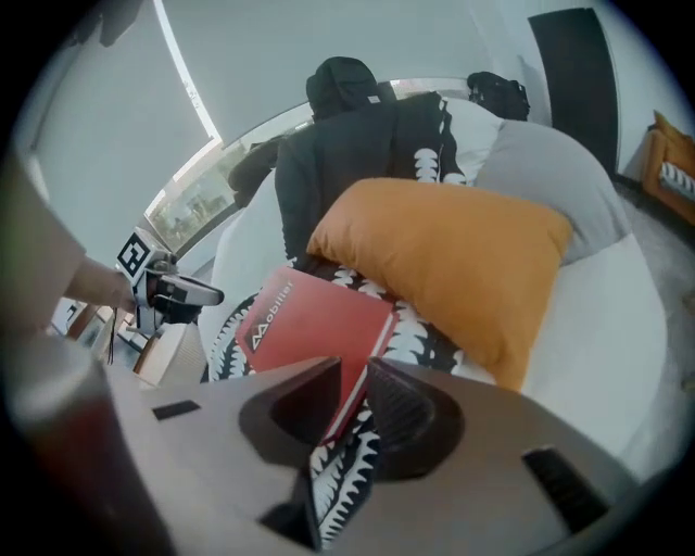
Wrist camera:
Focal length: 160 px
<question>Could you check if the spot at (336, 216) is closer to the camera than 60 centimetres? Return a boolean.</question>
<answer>True</answer>
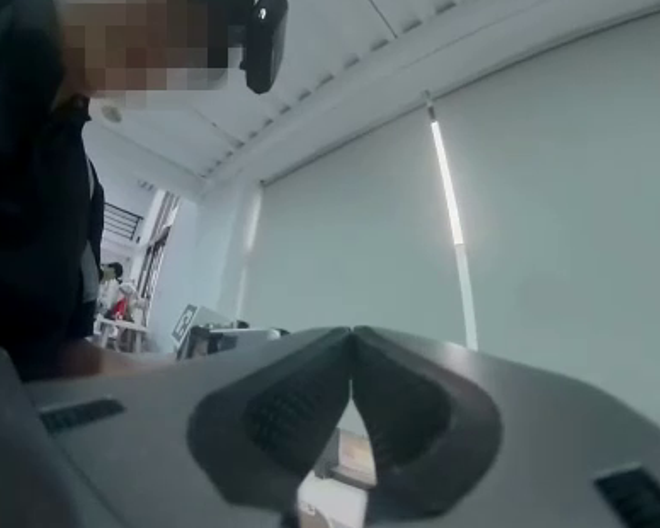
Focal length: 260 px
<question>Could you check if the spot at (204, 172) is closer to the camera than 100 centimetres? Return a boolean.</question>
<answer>False</answer>
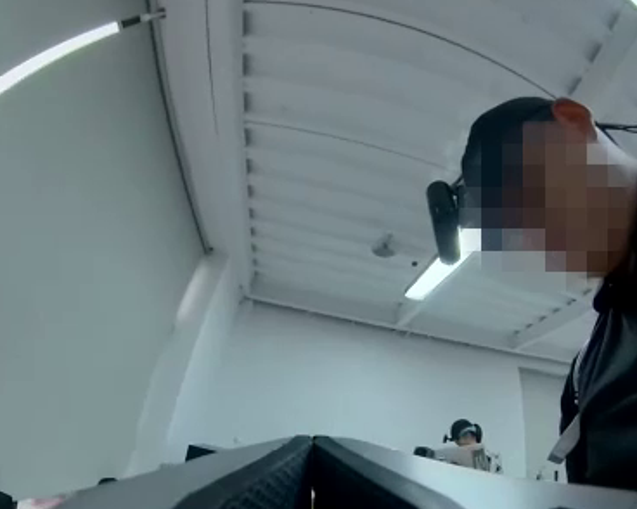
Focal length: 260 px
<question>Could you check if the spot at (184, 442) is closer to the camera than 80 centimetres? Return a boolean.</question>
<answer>False</answer>
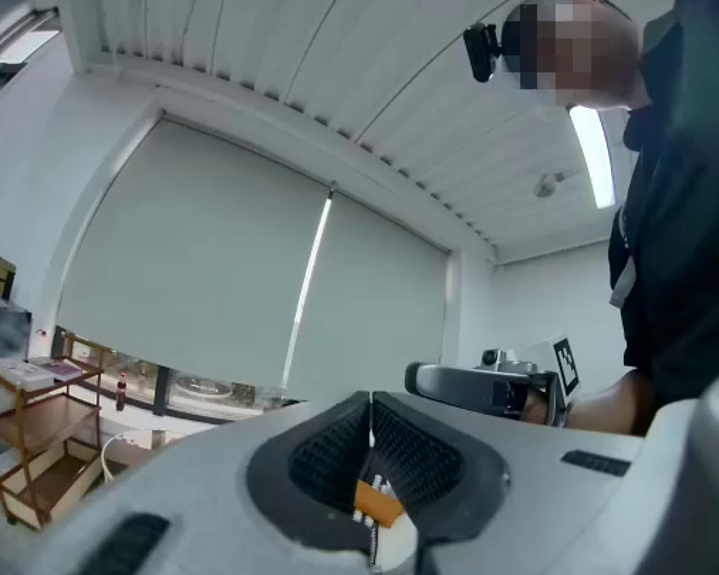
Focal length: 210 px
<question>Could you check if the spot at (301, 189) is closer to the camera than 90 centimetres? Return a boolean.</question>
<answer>False</answer>
